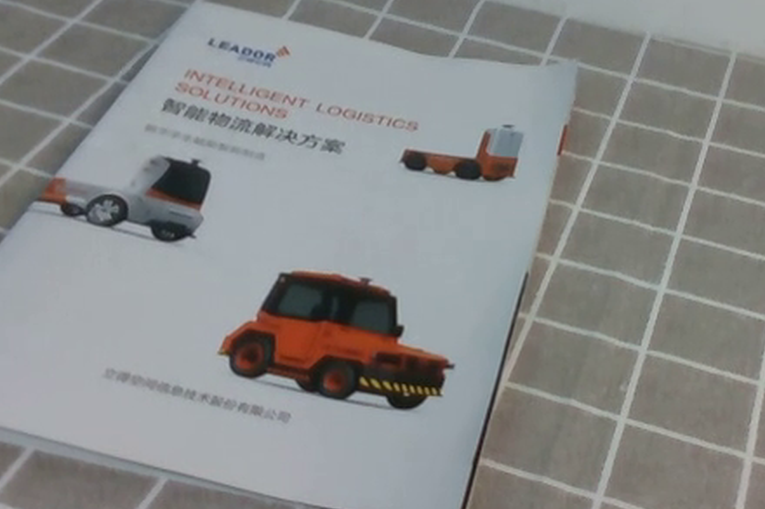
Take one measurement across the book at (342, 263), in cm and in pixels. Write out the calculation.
True span ≈ 22.0 cm
Opposite edges: (35, 199), (518, 300)
Span in the image = √((518 - 35)² + (300 - 199)²) = 493 px
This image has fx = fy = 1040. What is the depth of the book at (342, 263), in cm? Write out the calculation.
Depth = focal length × true span / span in the image = 1040 × 22.0 / 493 = 46.4 cm
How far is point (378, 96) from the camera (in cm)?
54.4
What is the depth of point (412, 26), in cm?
59.6
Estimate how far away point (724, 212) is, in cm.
49.9
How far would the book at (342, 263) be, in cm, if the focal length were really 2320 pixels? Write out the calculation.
Depth = focal length × true span / span in the image = 2320 × 22.0 / 493 = 103.5 cm
